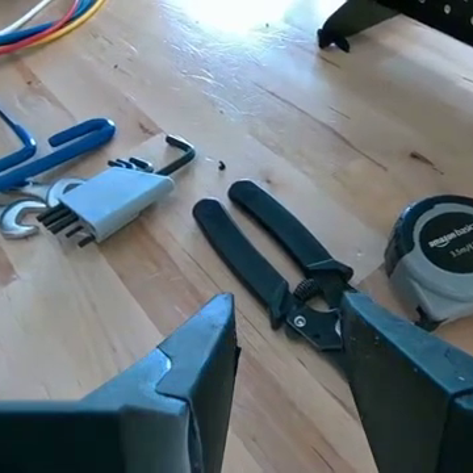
[request] I need to center on the tape measure located at [459, 256]. Shift left or right?
[reply] Right.
[request] Distance between end-effector fingertips and the black pliers located at [245, 259]? Answer in cm.
[reply] 12.4cm.
[request] What's the along-axis gap between the gripper tips and the tape measure located at [459, 256]? Answer in cm.
[reply] 8.7cm.
